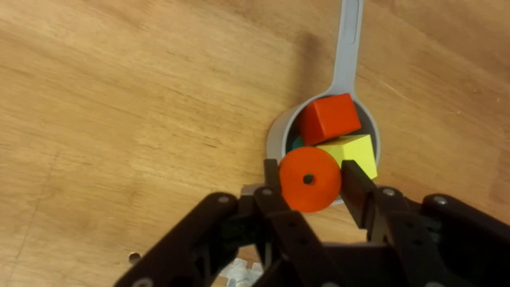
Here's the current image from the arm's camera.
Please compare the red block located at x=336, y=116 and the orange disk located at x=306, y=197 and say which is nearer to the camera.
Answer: The orange disk, I think.
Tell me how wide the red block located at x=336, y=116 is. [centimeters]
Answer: roughly 3.1 cm
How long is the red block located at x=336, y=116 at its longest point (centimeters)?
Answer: I'd guess 4.5 cm.
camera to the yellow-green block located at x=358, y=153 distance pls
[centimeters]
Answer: Looks like 22.1 cm.
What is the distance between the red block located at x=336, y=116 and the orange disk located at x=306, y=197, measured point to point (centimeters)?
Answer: approx 7.5 cm
